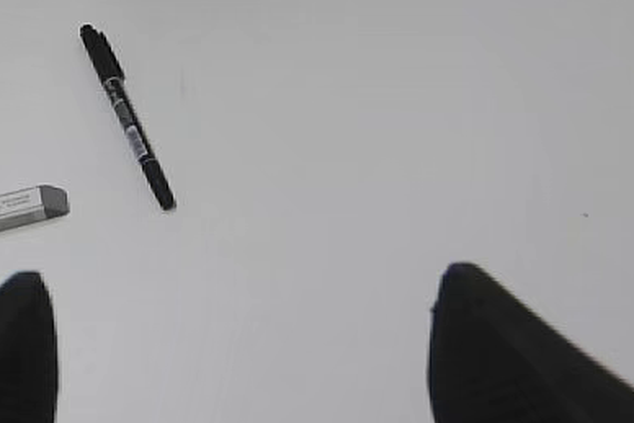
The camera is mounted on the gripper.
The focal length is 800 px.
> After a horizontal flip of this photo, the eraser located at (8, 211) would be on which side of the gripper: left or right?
right
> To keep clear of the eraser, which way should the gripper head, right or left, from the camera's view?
right
